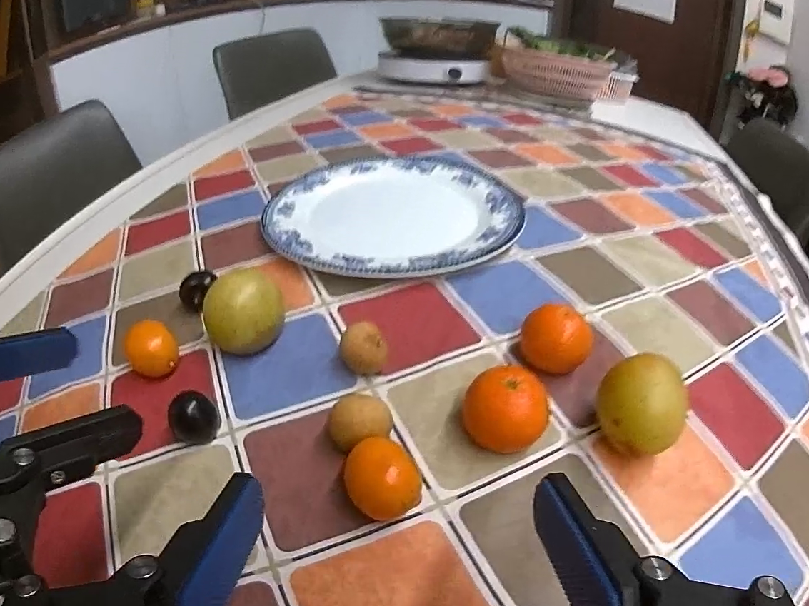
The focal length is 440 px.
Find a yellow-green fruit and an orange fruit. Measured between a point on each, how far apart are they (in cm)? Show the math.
Yellow-green fruit: at (643, 402), depth ≈ 17.4 cm
Orange fruit: at (505, 402), depth ≈ 18.6 cm
Offset across the image ≈ 6.3 cm
Depth offset = 18.6 − 17.4 = 1.2 cm
Total distance = √(offset across the image² + depth offset²) = √(6.3² + 1.2²) = 6.4 cm
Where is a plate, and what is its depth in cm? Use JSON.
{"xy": [413, 215], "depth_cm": 36.0}
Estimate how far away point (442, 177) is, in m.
0.41
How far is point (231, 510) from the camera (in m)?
0.09
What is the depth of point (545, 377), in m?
0.24
